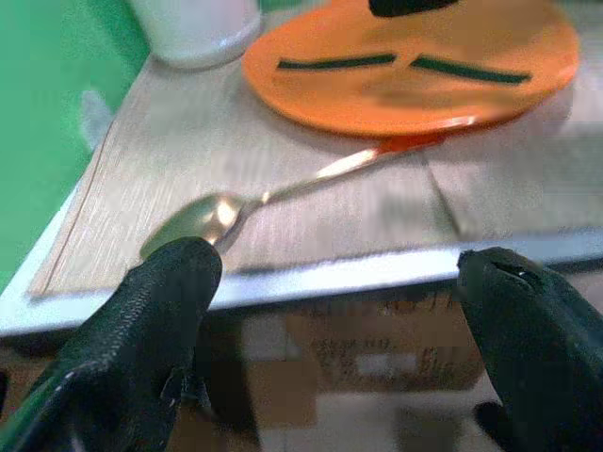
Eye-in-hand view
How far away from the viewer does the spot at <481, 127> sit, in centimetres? approx. 22.8 centimetres
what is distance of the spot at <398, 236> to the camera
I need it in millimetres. approx. 195 millimetres
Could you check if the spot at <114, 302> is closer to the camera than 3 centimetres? no
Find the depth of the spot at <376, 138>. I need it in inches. approx. 9.2 inches
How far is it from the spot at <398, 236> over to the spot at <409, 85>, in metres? approx. 0.125 metres
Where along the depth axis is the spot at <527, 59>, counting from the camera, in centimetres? approx. 24.7 centimetres
